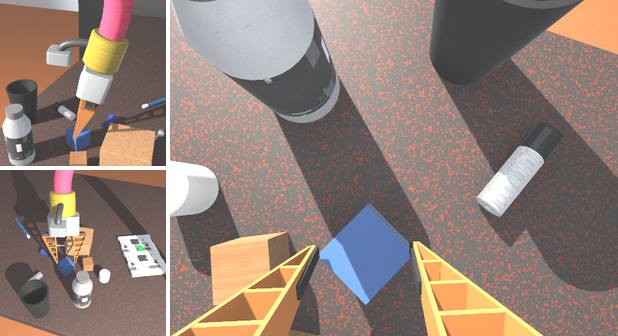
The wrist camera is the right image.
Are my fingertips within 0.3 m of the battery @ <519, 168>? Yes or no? Yes.
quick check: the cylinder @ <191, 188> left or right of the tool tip Left.
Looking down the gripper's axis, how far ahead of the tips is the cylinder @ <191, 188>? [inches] About 0.9 in.
